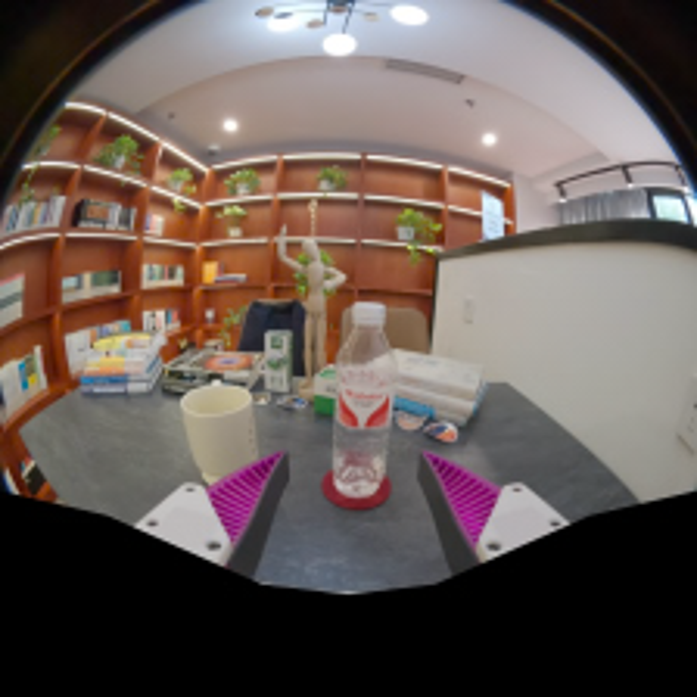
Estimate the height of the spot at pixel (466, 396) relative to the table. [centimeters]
5.9 centimeters
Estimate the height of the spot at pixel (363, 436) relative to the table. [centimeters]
9.7 centimeters
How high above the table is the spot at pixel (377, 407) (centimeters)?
13.1 centimeters
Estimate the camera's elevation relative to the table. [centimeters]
24.9 centimeters
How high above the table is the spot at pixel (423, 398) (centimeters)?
3.6 centimeters
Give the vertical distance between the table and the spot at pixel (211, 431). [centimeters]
9.4 centimeters
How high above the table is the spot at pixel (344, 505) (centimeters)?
0.0 centimeters
